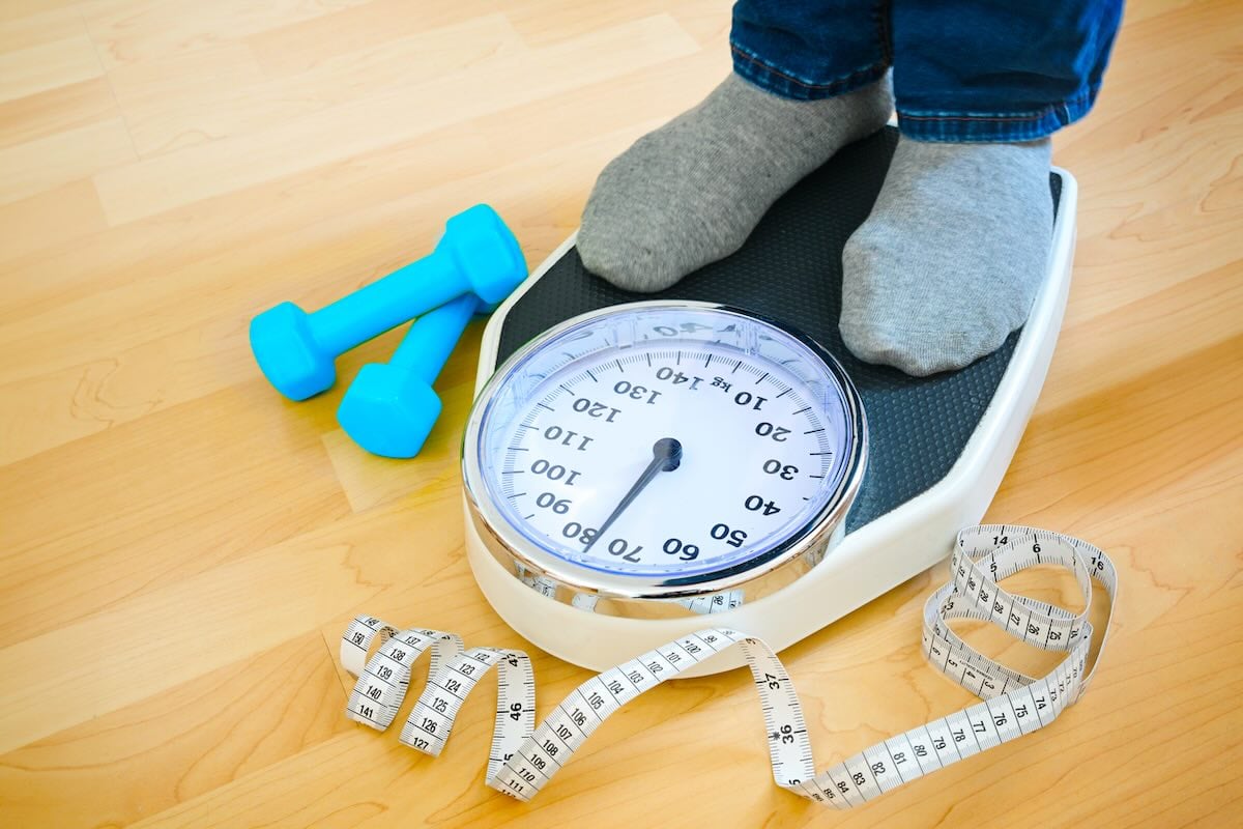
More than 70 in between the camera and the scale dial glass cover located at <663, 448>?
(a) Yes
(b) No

(b)

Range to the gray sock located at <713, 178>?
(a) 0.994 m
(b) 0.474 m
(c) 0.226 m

(a)

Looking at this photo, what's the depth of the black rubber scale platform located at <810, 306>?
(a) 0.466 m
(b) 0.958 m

(b)

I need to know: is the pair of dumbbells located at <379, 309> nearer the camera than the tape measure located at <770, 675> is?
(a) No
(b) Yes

(a)

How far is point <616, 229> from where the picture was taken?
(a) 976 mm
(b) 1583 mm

(a)

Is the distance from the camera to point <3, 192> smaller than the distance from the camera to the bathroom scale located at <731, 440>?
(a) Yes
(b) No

(b)

